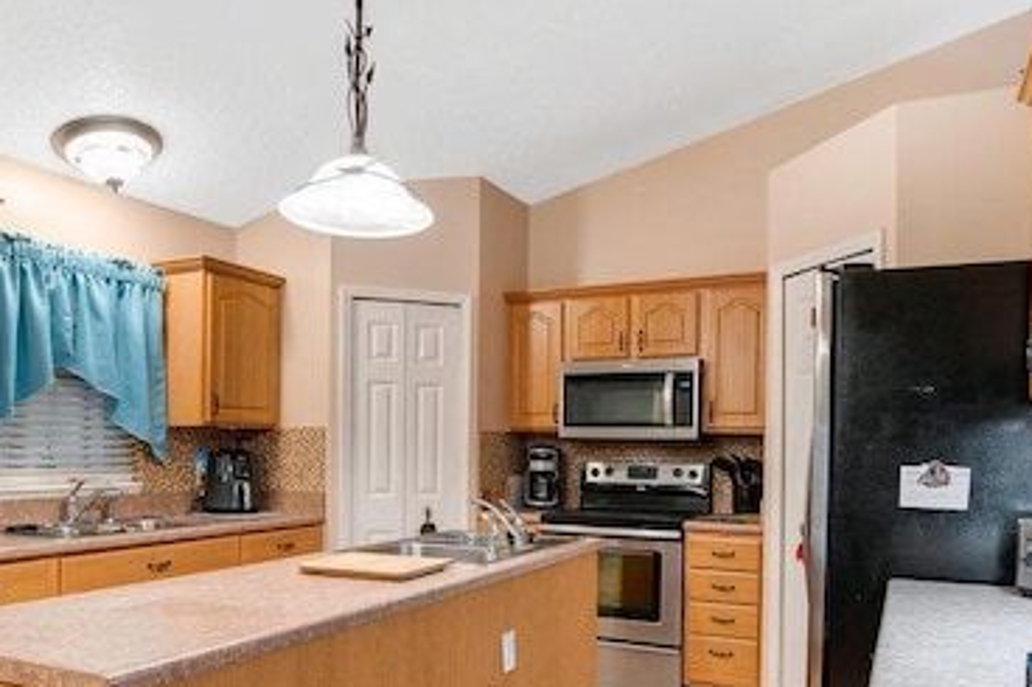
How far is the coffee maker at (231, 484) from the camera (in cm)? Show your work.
Endpoints: (228, 447), (228, 513)
True span ≈ 35.3 cm
Span in the image = 513 - 447 = 66 px
Focal length ≈ 840 px
Depth = focal length · true span / span in the image = 840 · 35.3 / 66 = 449.3 cm
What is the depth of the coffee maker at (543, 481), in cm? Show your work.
Endpoints: (545, 444), (543, 510)
True span ≈ 37.5 cm
Span in the image = √((545 - 543)² + (510 - 444)²) = 66 px
Depth = focal length · true span / span in the image = 840 · 37.5 / 66 = 477.3 cm
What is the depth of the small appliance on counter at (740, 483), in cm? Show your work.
Endpoints: (737, 454), (737, 514)
True span ≈ 31.1 cm
Span in the image = 514 - 454 = 60 px
Depth = focal length · true span / span in the image = 840 · 31.1 / 60 = 435.4 cm
